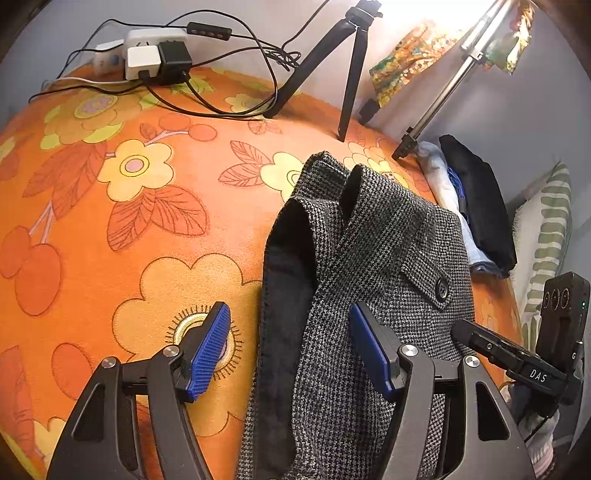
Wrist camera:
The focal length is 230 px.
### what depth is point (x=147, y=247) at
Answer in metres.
0.120 meters

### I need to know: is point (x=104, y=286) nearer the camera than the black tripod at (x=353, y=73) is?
Yes

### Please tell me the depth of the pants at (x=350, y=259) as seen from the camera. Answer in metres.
0.118 meters

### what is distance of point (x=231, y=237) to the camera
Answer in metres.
0.149 meters

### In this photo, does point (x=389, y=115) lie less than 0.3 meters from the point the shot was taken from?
No

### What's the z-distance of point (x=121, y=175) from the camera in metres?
0.134 meters

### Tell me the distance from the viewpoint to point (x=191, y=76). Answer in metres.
0.245 meters

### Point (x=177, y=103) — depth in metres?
0.201 meters

